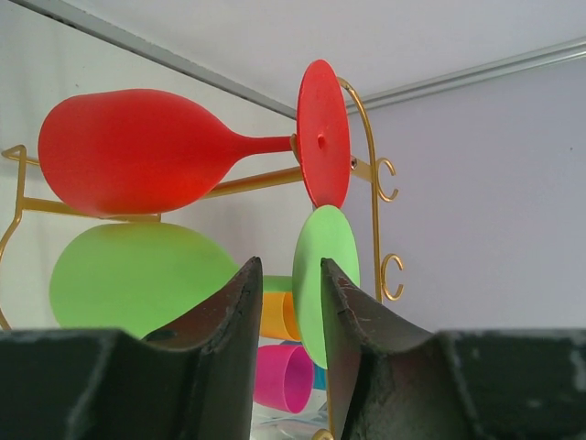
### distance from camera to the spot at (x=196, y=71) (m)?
~0.598m

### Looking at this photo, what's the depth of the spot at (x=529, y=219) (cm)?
~74.1cm

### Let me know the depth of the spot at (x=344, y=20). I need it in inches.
~20.7in

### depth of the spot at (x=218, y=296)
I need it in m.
~0.099m

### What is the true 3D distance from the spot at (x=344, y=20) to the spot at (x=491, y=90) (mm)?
~424mm

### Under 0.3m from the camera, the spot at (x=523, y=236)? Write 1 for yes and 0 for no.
0

